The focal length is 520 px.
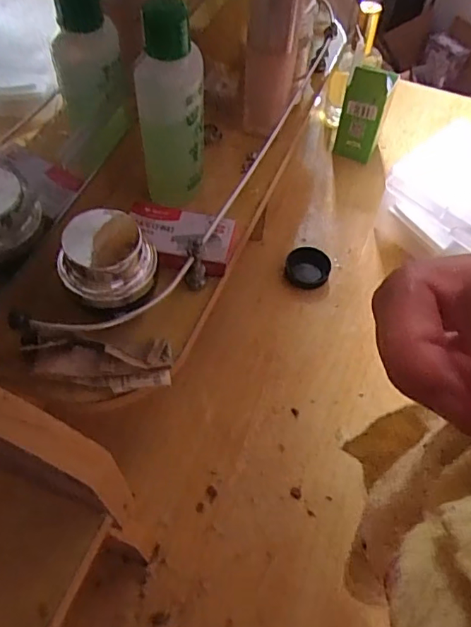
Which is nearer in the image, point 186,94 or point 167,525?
point 186,94

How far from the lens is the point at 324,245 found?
1.572 ft

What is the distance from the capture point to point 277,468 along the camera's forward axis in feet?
1.205

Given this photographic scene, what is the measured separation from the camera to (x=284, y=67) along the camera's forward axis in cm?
36.2

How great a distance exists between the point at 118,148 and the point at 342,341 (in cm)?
22.6

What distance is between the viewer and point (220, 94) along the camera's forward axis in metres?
0.410

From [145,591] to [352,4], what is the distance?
885mm

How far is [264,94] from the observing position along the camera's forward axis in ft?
1.263

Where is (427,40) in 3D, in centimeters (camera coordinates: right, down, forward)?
(53.4, -75.9, 145.3)

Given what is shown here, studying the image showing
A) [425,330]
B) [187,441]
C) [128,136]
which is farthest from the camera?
[187,441]

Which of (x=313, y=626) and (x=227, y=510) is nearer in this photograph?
(x=313, y=626)

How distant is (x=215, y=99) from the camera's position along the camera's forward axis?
1.336ft

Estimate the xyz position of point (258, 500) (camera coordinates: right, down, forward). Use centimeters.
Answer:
(1.6, 12.9, 35.5)

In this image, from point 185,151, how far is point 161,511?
0.774 ft

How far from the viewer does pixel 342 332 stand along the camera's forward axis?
0.432 metres

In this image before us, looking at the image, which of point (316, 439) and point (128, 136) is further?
point (316, 439)

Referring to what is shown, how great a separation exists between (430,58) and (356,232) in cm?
114.4

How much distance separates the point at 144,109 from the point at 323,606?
1.046 ft

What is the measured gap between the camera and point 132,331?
30.1 centimetres

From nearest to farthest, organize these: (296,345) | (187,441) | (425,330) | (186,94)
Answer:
1. (425,330)
2. (186,94)
3. (187,441)
4. (296,345)

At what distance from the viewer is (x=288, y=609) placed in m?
0.319

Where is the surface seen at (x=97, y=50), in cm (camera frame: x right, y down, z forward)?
(-7.8, -14.8, 29.8)

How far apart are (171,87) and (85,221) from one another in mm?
88
